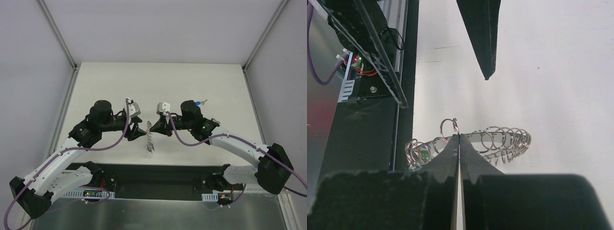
Depth-wise, of the surface at (x=333, y=171) and the surface at (x=532, y=204), the nearer is the surface at (x=532, y=204).
Of the surface at (x=460, y=79) and the surface at (x=386, y=58), the shallower in depth is the surface at (x=386, y=58).
From the viewpoint of this photo, the surface at (x=565, y=69) is 39.8cm away.
